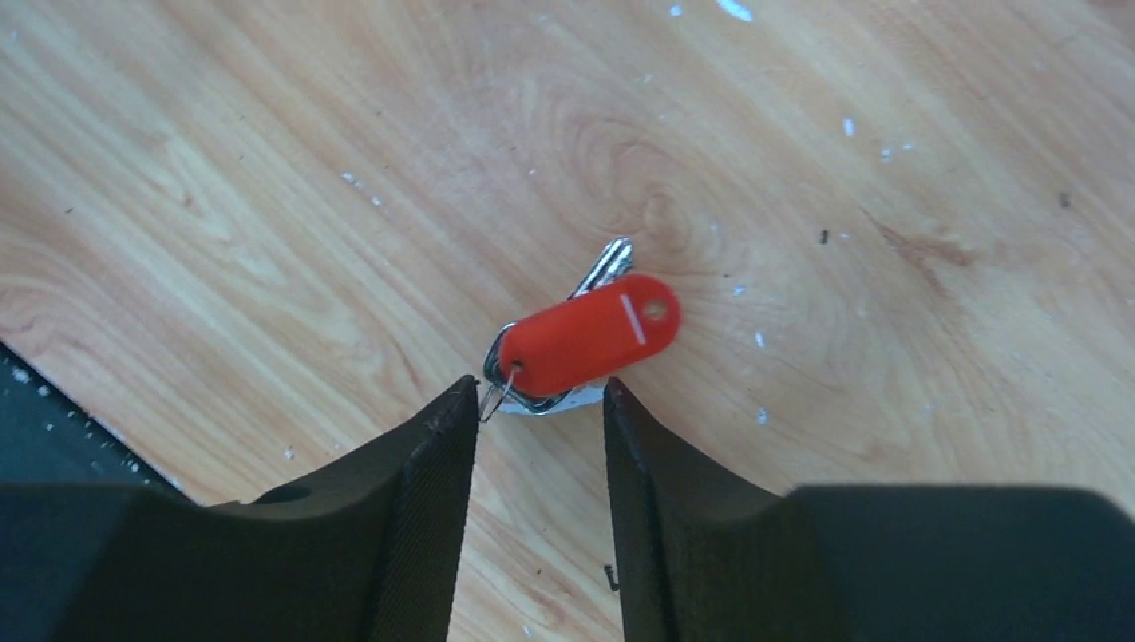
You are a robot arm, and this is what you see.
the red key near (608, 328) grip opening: 0.021 metres.
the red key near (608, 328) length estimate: 0.047 metres.
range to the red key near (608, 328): 0.141 metres.
